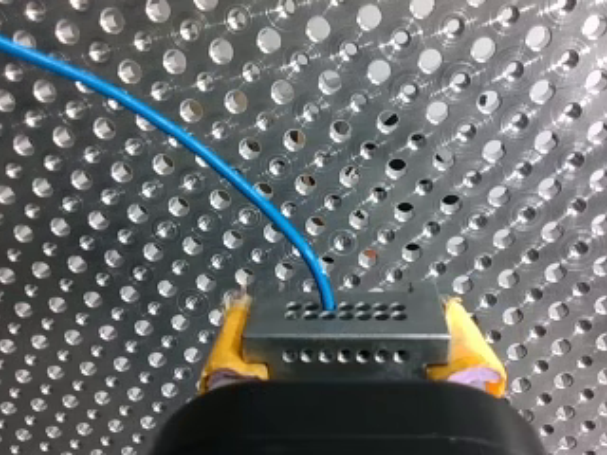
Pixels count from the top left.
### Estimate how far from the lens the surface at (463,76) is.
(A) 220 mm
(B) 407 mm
A

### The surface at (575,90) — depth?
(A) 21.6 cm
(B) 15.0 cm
A

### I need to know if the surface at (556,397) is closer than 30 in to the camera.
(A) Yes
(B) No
A

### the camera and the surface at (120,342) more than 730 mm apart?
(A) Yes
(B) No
B

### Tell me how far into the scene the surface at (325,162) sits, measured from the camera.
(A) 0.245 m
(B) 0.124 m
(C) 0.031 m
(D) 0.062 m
A

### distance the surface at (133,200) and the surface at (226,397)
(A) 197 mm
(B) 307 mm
A

